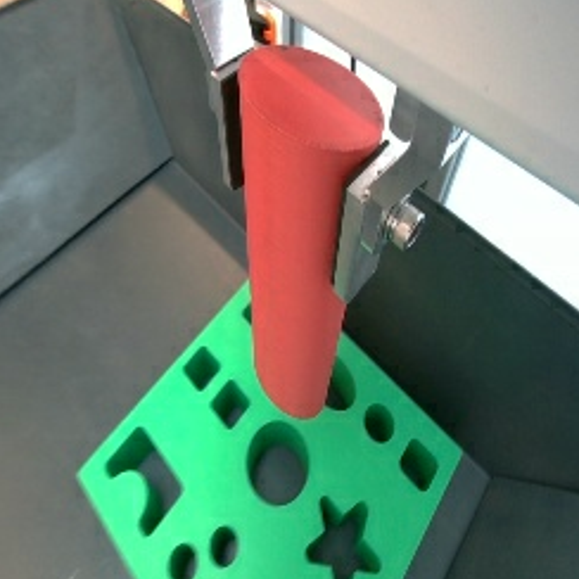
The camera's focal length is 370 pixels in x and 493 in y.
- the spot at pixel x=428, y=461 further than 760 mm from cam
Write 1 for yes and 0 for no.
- 0
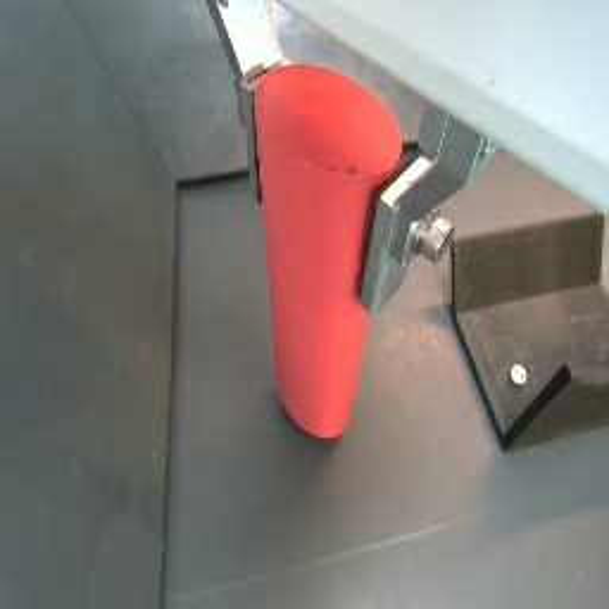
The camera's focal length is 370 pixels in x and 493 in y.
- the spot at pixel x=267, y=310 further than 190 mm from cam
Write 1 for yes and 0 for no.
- 1
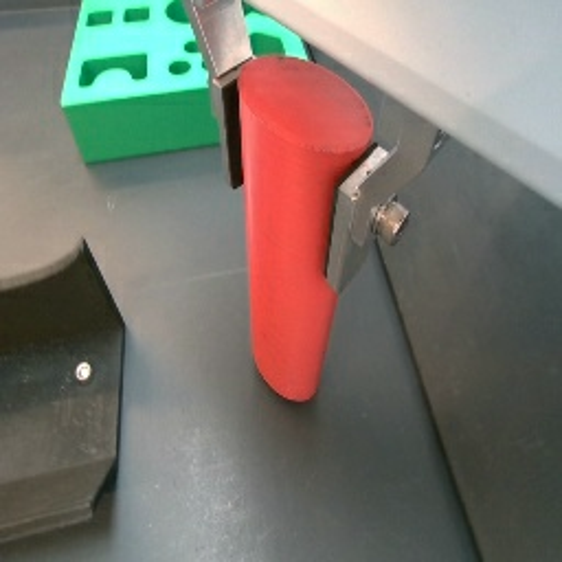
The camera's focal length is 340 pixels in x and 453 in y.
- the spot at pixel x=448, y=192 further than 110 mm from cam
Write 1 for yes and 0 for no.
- 1
